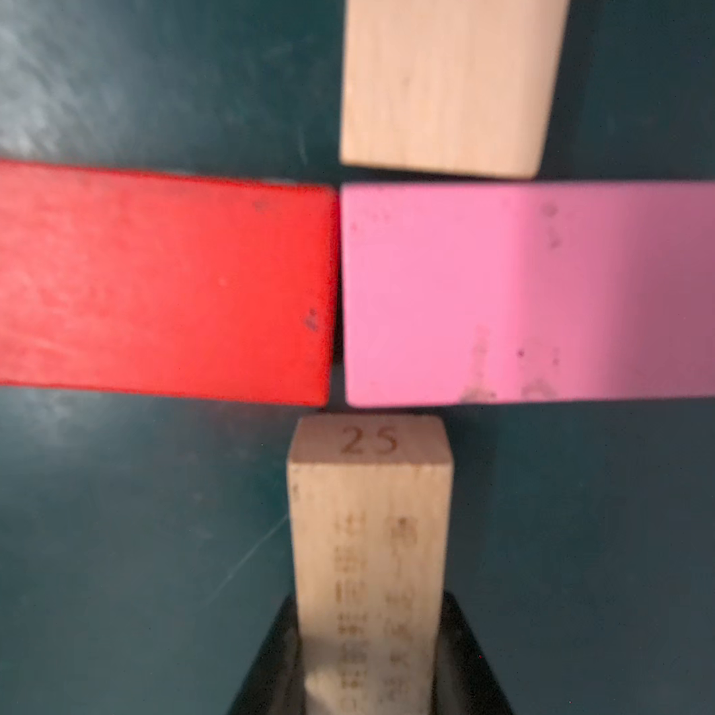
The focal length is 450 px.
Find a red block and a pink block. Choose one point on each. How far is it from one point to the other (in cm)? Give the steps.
Red block: at (57, 277), depth ≈ 6.1 cm
Pink block: at (518, 291), depth ≈ 6.3 cm
Difference across the image ≈ 6.3 cm
Depth difference = 6.3 - 6.1 = 0.2 cm
Straight-line distance = sqrt(difference across the image^2 + depth difference^2) = sqrt(6.3^2 + 0.2^2) = 6.3 cm
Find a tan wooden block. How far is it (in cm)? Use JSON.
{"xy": [370, 467], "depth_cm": 6.8}
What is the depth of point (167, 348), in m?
0.07
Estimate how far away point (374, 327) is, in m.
0.06
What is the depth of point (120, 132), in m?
0.07
